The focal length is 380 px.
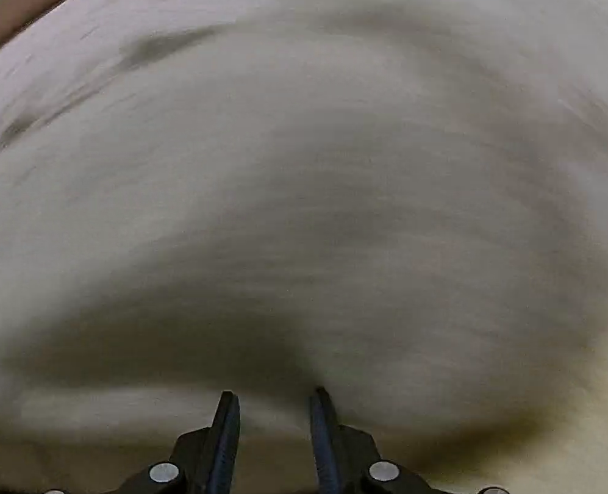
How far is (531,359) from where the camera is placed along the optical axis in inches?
4.64

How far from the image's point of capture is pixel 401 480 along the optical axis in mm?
70

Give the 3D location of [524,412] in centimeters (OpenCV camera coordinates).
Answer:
(8.6, 5.9, 11.5)

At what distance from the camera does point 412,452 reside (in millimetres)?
120

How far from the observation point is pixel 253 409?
5.00 inches

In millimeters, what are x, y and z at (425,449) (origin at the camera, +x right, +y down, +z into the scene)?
(47, 73, 119)

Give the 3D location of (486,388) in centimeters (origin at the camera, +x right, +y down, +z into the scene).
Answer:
(6.7, 4.8, 11.8)

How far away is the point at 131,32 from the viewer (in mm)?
338

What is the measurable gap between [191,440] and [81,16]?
2.245 ft

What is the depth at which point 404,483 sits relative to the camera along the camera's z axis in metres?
0.069

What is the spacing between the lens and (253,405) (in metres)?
0.127

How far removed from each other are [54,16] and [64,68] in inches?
16.38

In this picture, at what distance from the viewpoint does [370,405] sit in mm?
121

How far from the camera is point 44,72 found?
0.381 meters
